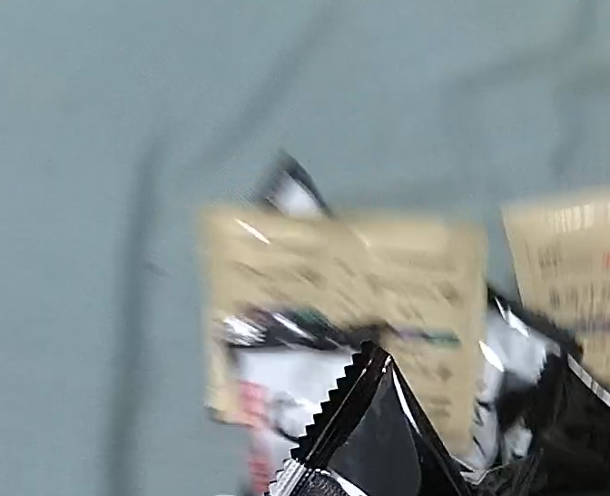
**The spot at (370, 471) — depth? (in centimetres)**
Somewhere near 10.0 centimetres.

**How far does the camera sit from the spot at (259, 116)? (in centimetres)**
It's roughly 24.2 centimetres from the lens.

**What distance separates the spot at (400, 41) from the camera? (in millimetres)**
It's about 248 millimetres away.

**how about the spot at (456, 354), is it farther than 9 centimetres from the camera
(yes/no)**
Yes

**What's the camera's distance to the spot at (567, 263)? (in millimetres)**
Looks like 154 millimetres.

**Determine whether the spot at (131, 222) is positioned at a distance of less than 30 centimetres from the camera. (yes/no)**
Yes

